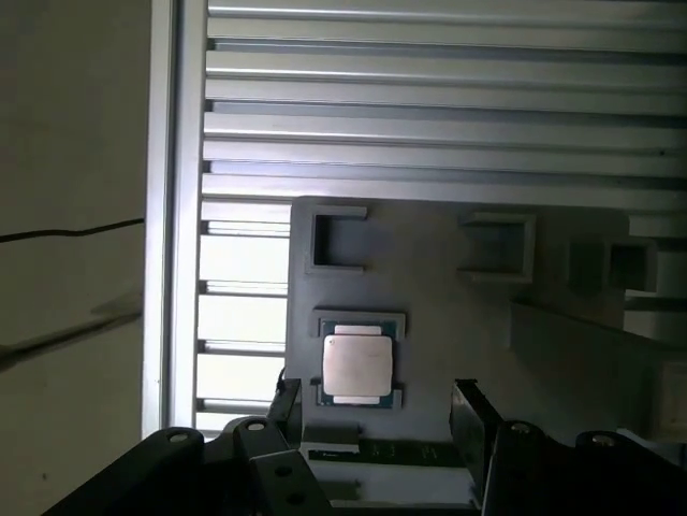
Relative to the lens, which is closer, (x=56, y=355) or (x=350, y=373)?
(x=350, y=373)

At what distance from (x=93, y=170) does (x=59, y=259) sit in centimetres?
25.3

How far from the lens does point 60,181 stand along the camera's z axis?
1.107 metres

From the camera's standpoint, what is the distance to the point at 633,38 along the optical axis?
0.270 meters

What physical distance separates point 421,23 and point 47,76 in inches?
47.86

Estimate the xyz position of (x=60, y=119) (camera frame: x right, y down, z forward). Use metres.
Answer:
(-0.746, -0.376, 1.102)

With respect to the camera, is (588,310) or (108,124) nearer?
(588,310)

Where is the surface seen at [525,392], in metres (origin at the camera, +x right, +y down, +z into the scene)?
(0.117, 0.084, 0.274)

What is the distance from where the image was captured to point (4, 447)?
113.8cm

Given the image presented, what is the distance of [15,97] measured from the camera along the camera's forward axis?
1103 mm

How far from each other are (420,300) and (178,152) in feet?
0.610

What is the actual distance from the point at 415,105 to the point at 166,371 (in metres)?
0.241

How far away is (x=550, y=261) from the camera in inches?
10.66

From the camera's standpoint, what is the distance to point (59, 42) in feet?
3.593

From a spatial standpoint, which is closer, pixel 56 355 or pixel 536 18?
pixel 536 18

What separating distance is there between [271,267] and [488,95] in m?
0.180

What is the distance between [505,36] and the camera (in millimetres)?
272

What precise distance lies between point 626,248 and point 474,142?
0.109 metres

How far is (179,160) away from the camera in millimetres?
279

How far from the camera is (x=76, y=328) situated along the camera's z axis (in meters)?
1.117

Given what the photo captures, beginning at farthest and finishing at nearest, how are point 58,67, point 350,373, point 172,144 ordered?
point 58,67, point 172,144, point 350,373

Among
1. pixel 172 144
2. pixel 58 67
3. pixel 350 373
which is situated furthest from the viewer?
pixel 58 67

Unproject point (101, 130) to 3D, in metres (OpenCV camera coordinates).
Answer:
(-0.636, -0.347, 1.100)
